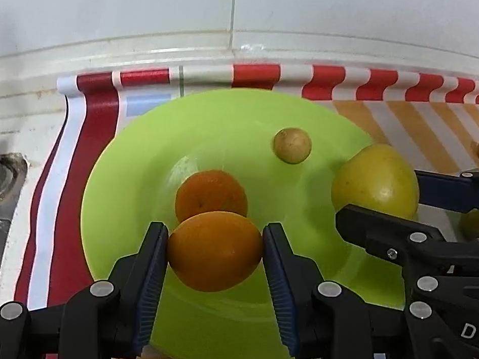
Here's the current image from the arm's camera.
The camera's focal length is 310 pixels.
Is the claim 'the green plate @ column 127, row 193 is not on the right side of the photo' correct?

Yes

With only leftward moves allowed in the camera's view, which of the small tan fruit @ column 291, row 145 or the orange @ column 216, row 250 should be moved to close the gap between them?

The small tan fruit

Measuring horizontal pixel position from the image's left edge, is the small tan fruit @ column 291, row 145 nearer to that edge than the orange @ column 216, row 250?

No

